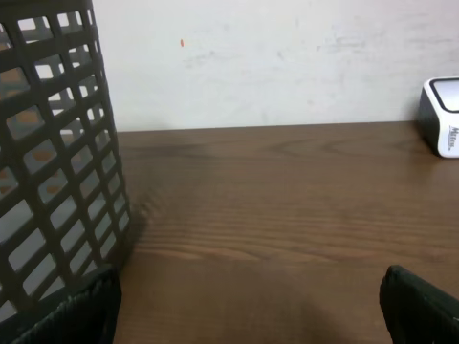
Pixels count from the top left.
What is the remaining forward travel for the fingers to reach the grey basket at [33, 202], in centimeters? Close to 8.9 cm.
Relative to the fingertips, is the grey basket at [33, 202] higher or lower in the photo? The grey basket at [33, 202] is higher in the photo.
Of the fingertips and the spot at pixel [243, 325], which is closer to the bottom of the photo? The spot at pixel [243, 325] is nearer the bottom of the photo than the fingertips.
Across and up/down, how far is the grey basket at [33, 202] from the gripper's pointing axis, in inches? Go 5.1 in left and 1.0 in down.
